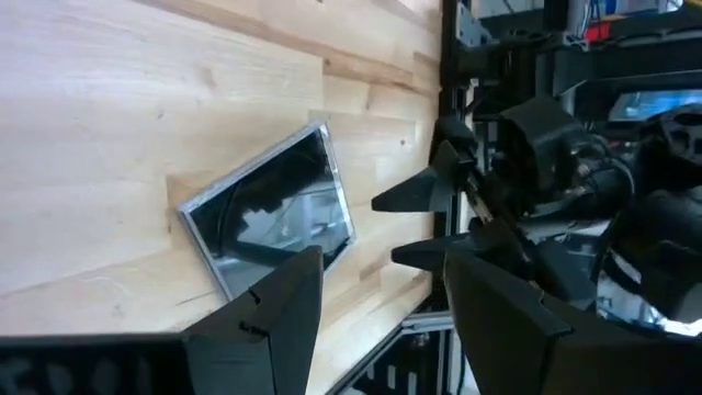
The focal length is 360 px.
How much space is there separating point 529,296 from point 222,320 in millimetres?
60

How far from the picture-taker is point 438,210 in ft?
0.998

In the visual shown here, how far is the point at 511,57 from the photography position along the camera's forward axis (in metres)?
0.469

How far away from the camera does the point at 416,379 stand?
60.1 centimetres

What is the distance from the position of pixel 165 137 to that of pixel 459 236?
0.187m

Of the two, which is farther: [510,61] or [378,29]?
[510,61]

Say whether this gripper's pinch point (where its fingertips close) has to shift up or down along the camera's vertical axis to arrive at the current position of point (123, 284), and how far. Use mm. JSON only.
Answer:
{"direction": "down", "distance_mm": 25}

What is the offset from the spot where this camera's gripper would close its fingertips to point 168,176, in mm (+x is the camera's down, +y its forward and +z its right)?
(-33, 88, -114)

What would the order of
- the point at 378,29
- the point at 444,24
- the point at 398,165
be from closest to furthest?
the point at 378,29 < the point at 398,165 < the point at 444,24

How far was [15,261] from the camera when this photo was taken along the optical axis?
147 mm

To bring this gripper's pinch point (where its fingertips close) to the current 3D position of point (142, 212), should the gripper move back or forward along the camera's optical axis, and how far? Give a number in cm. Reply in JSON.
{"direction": "forward", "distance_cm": 7.8}

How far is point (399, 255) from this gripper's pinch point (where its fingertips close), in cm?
13.1

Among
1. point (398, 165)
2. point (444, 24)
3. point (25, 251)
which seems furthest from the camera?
point (444, 24)

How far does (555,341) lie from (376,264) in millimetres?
359

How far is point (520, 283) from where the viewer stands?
0.262 feet

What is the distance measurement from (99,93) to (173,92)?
0.037 m

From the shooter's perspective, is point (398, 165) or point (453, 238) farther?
point (398, 165)

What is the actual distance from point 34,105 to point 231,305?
0.148m

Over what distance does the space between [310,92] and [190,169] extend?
12.4 cm

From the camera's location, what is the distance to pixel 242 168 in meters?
0.240

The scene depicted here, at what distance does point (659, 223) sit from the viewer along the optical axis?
8.86 inches

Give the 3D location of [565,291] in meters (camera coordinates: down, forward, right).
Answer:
(0.049, 0.191, 0.115)

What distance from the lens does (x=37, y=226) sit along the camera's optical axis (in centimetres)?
15.2

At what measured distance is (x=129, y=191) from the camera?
0.595ft

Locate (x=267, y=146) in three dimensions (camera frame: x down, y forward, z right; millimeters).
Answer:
(-39, 256, -63)

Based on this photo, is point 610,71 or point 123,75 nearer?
point 123,75

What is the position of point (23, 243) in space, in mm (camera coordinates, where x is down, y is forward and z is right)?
(18, 149, -140)
